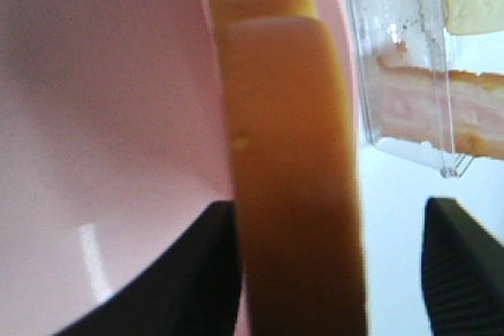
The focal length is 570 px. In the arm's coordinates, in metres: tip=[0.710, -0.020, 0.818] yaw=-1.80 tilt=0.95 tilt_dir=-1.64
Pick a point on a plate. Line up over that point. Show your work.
Plate: pixel (94, 158)
Going straight down, the gripper lands at: (88, 154)
Error right in the picture ≈ 0.002 m
Error up in the picture ≈ -0.001 m
Picture right, in the arm's axes = (cos(yaw), sin(yaw)) = (cos(-1.80), sin(-1.80)) = (-0.227, -0.974)
Picture up, in the arm's axes = (-sin(yaw), cos(yaw)) = (0.974, -0.227)
Move = error right × picture right + error up × picture up = 0.002 × (-0.227, -0.974) + (-0.001) × (0.974, -0.227) = (-0.001, -0.002) m
New position = tip + move = (0.710, -0.020) + (-0.001, -0.002) = (0.709, -0.022) m
Distance to move = √((-0.001)² + (-0.002)²) = 0.002 m
Lined up before the move (within 0.02 m)? 0.002 < 0.02, so yes
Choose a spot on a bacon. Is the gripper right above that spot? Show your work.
Bacon: pixel (498, 117)
Going straight down, the gripper lands at: (88, 154)
Error right in the picture ≈ 0.153 m
Error up in the picture ≈ -0.010 m (measured parallel to the ground, though from here the point appears above the landing spot)
Picture right, in the arm's axes = (cos(yaw), sin(yaw)) = (cos(-1.80), sin(-1.80)) = (-0.227, -0.974)
Picture up, in the arm's axes = (-sin(yaw), cos(yaw)) = (0.974, -0.227)
Move = error right × picture right + error up × picture up = 0.153 × (-0.227, -0.974) + (-0.010) × (0.974, -0.227) = (-0.044, -0.147) m
New position = tip + move = (0.710, -0.020) + (-0.044, -0.147) = (0.666, -0.167) m
Distance to move = √((-0.044)² + (-0.147)²) = 0.153 m
Lined up (within 0.02 m)? 0.153 ≥ 0.02, so no
